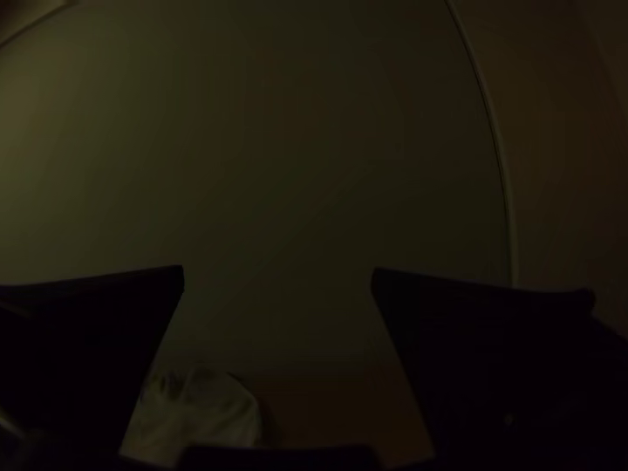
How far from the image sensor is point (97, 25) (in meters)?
0.573

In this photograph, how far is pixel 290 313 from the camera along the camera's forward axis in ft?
1.974

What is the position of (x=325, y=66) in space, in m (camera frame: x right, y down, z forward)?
(0.036, -0.387, 0.615)

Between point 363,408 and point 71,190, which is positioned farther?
point 71,190

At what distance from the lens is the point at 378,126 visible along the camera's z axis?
2.035ft

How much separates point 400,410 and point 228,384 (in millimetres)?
328

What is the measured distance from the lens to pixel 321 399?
464mm

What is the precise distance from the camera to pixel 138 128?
582 millimetres

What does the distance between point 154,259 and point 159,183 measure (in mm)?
168

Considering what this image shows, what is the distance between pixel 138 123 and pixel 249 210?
0.349 meters

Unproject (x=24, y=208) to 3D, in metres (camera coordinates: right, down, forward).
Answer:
(-0.807, -0.046, 0.547)

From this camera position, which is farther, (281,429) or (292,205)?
(292,205)

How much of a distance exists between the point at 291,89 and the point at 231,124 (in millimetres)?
156

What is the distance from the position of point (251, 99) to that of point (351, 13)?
1.227 ft

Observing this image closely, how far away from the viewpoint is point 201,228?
1.941 feet

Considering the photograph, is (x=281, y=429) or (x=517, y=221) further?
(x=517, y=221)

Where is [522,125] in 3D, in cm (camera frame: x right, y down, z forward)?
(57.3, -26.8, 62.1)

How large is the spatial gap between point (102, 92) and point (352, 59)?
0.655 m

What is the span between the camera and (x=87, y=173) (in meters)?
0.569

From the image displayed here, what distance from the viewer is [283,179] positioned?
0.604m

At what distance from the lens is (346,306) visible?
2.001 ft
